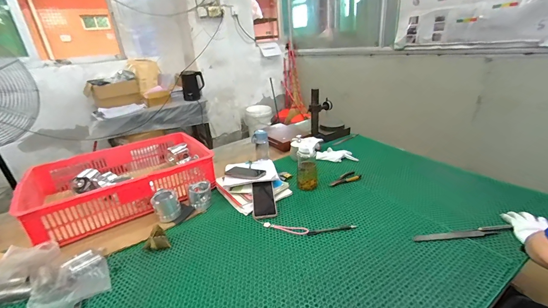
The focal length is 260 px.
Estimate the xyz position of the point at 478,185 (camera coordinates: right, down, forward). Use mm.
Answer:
(801, 124, 1023)

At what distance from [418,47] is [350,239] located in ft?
6.602

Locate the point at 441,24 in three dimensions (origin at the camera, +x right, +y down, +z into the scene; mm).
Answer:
(1247, -967, 1947)

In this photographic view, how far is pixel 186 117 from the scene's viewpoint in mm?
2432

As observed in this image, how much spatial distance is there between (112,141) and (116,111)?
9.98 inches

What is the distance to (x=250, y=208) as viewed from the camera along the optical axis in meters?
0.898

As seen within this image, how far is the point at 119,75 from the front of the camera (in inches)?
85.34

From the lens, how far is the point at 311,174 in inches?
39.44

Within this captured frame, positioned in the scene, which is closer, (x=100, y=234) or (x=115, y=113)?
(x=100, y=234)

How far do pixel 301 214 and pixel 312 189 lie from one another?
0.162 meters

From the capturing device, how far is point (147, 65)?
232.4 centimetres

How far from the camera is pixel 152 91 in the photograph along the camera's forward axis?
87.45 inches

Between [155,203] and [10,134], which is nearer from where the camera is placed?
[155,203]

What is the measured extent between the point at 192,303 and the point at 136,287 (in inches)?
6.50

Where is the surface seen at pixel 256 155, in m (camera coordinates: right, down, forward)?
(-0.085, 0.007, 1.288)

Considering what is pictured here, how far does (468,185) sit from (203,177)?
1051 mm

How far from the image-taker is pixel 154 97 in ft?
6.944

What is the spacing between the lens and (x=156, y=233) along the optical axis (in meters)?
0.756

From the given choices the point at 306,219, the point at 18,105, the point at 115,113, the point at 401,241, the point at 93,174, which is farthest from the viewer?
the point at 115,113

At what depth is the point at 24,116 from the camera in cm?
159.9

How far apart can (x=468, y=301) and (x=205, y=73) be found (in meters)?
2.530

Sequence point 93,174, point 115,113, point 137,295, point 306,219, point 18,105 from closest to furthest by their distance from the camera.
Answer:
point 137,295
point 306,219
point 93,174
point 18,105
point 115,113

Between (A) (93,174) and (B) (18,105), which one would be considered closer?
(A) (93,174)
